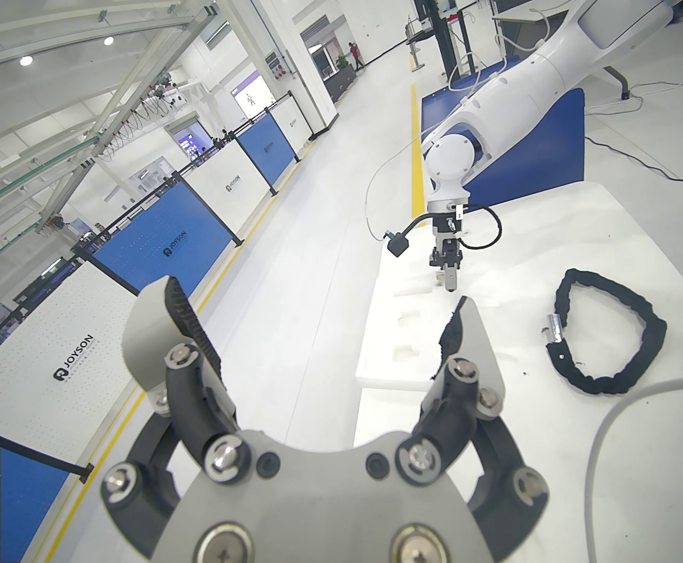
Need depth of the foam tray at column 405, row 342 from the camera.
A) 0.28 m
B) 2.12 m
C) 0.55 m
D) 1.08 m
C
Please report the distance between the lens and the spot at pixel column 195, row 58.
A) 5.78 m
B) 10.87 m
A
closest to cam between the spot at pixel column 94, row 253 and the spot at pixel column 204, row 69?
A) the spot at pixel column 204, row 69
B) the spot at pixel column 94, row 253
B
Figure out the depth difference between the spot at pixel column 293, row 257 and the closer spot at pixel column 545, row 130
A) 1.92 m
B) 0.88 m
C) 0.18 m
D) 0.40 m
A
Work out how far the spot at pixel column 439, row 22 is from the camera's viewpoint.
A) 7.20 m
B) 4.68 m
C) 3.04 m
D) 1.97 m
D
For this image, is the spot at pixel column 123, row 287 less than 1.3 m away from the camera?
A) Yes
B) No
B
